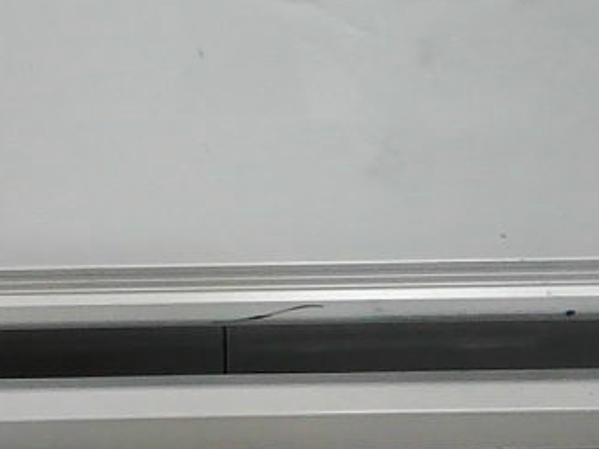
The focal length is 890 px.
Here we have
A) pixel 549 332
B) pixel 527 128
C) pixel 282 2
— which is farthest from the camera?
pixel 549 332

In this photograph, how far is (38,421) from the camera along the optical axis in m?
0.28

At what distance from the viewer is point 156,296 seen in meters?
0.26

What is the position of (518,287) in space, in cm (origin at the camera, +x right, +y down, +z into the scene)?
(6.4, 1.9, 26.3)

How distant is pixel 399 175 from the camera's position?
24.3 cm

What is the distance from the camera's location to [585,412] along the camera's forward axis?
11.34 inches

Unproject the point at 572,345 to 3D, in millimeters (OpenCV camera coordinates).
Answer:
(86, 38, 282)

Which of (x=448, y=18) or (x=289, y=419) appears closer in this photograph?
(x=448, y=18)

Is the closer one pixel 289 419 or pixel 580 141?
pixel 580 141

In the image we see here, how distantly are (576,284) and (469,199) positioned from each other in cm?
4.4

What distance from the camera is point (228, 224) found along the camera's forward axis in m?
0.25

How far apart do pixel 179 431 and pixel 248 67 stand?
124mm

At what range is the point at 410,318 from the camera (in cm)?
26.7

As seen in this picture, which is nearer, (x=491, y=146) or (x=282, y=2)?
(x=282, y=2)

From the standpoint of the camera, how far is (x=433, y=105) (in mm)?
233

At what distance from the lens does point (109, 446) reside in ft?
0.94

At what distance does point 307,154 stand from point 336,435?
10.2cm

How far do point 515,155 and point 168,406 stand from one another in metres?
0.13

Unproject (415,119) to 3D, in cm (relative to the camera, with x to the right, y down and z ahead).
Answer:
(3.0, -2.7, 23.5)

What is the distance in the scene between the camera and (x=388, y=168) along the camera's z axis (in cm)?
24.2

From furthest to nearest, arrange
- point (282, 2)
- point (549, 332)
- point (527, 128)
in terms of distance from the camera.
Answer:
point (549, 332), point (527, 128), point (282, 2)

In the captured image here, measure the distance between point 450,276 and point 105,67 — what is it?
0.11 metres

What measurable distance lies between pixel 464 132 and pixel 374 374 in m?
0.09
